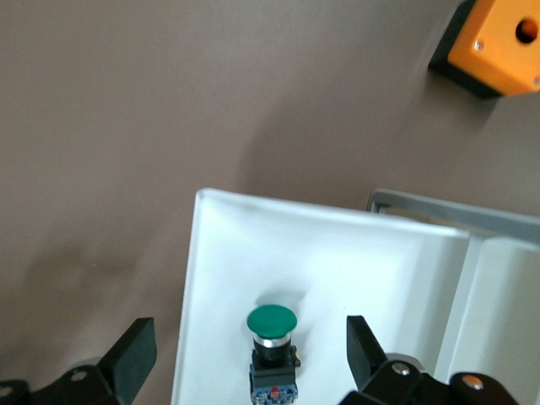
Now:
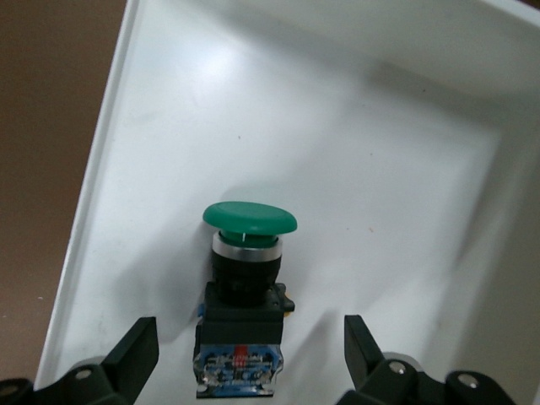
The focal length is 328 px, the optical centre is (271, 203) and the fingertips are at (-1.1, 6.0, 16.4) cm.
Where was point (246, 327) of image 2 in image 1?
[275, 378]
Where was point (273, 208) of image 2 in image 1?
[284, 312]
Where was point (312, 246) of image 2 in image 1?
[310, 322]
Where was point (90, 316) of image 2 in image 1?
[192, 374]
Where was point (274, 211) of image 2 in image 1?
[284, 317]
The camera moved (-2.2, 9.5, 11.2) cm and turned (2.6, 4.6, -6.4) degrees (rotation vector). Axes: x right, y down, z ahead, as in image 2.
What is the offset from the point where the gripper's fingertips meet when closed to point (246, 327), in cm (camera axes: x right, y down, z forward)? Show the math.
Same point in image 1: (275, 378)
Lens distortion: small
With the camera's turn undone = (275, 378) rotated by (-2.6, -4.6, 6.4) degrees = (227, 396)
Disparity in y = 396 - 327 = 69 px
Pixels from centre = 396 - 203 = 193 px
Depth = (focal length · move down - pixels from centre · move ahead) / disparity = (328 · 9.5 - 193 · 11.2) / 69 = (3116 - 2161.6) / 69 = 954.4 / 69 = 13.8 cm
Right of the camera = (x - centre x) · depth / focal length = (246 - 271) · 13.8 / 328 = -1.1 cm
Down from the camera = (y - centre y) · depth / focal length = (327 - 203) · 13.8 / 328 = 5.2 cm
Offset = (right, down, depth) - fingertips = (-1.1, 5.2, 13.8) - (-1.1, 6.0, 16.4) = (0.0, -0.8, -2.6) cm
Would closing now pinch that exact spot? maybe
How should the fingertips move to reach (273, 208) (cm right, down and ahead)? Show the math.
Same point in image 1: (284, 312)
Lens distortion: small
With the camera's turn undone = (284, 312) rotated by (-2.6, -4.6, 6.4) degrees = (244, 328)
Disparity in y = 328 - 208 = 120 px
Pixels from centre = 328 - 203 = 125 px
Depth = (focal length · move down - pixels from centre · move ahead) / disparity = (328 · 9.5 - 125 · 11.2) / 120 = (3116 - 1400) / 120 = 1716 / 120 = 14.3 cm
Right of the camera = (x - centre x) · depth / focal length = (273 - 271) · 14.3 / 328 = 0.1 cm
Down from the camera = (y - centre y) · depth / focal length = (208 - 203) · 14.3 / 328 = 0.2 cm
Offset = (right, down, depth) - fingertips = (0.1, 0.2, 14.3) - (-1.1, 6.0, 16.4) = (1.2, -5.8, -2.1) cm
Would closing now pinch that exact spot? no
